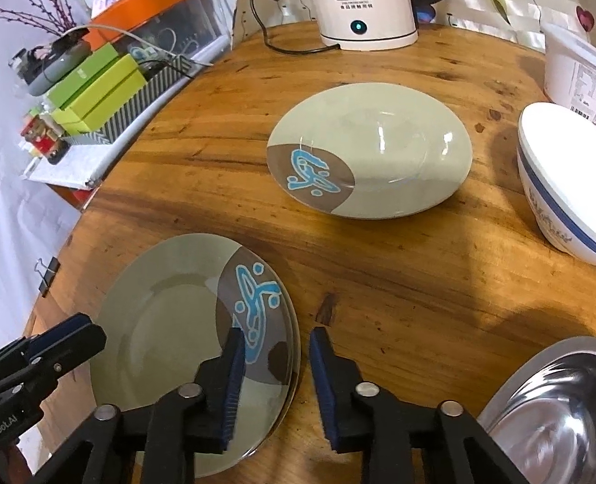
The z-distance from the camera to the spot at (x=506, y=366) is 10.8 centimeters.
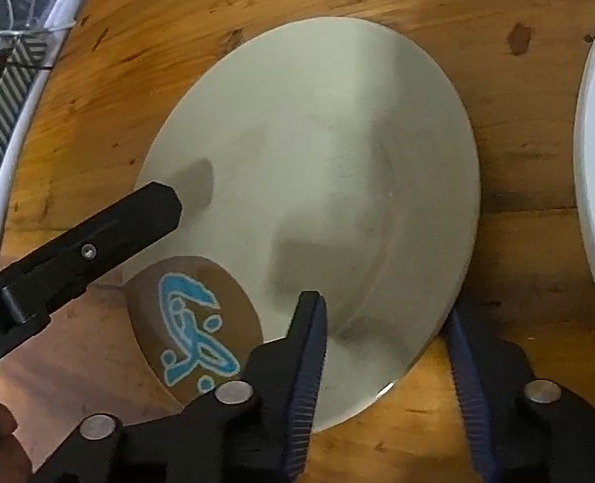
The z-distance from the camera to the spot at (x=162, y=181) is 19.0 centimeters.
